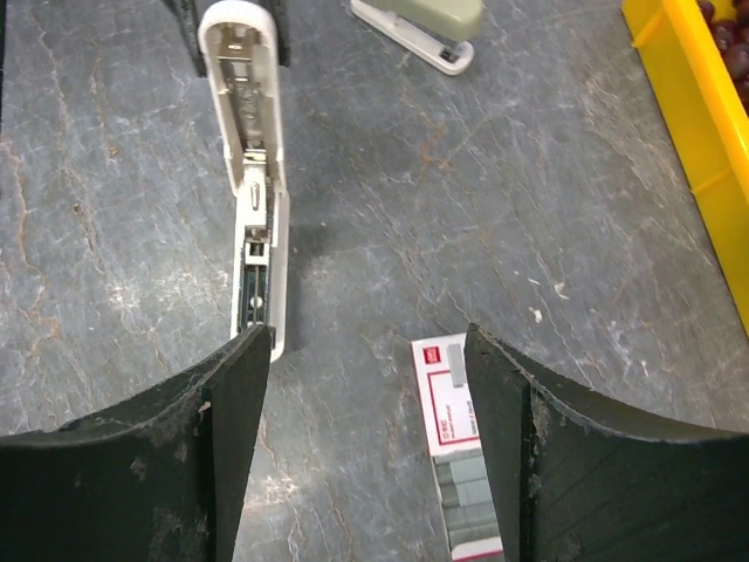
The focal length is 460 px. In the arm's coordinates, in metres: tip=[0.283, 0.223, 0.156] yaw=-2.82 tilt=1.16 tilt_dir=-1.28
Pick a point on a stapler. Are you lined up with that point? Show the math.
Stapler: pixel (238, 38)
Where the gripper would land if lowered vertically: (353, 373)
Gap right in the image ≈ -0.049 m
Gap up in the image ≈ 0.115 m
Image right, in the arm's axes = (cos(yaw), sin(yaw)) = (cos(-2.82), sin(-2.82)) = (-0.949, -0.316)
Image up, in the arm's axes = (-sin(yaw), cos(yaw)) = (0.316, -0.949)
Move = gap right · image right + gap up · image up = -0.049 · (-0.949, -0.316) + 0.115 · (0.316, -0.949) = (0.083, -0.094) m
Target = tip + move = (0.283, 0.223) + (0.083, -0.094) = (0.366, 0.129) m
Length of the move = √(0.083² + (-0.094)²) = 0.125 m
Lined up (within 0.02 m)? 0.125 ≥ 0.02, so no
